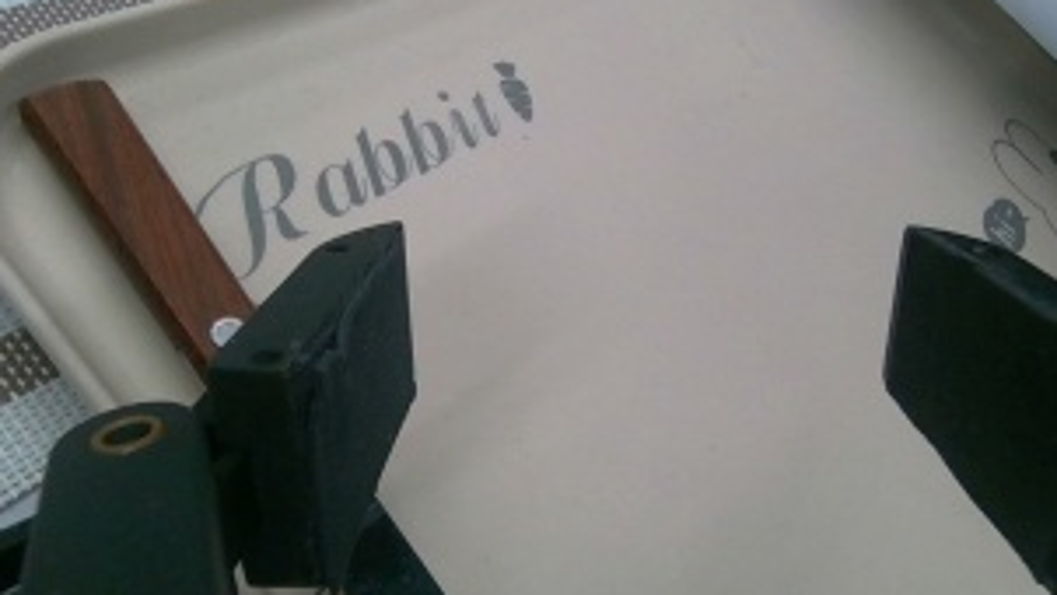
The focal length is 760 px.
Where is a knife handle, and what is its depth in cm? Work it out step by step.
Pixel: (75, 117)
Edges: (110, 237), (177, 192)
Apparent size = sqrt((177 - 110)^2 + (237 - 192)^2) = 81 px
True size: about 1.4 cm
Distance from the camera = focal length * true size / apparent size = 760 * 1.4 / 81 = 13.1 cm
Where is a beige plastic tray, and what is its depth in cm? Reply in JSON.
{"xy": [684, 512], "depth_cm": 16.5}
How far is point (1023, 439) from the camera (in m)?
0.081
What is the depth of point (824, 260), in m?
0.226
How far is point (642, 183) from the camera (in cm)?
21.0
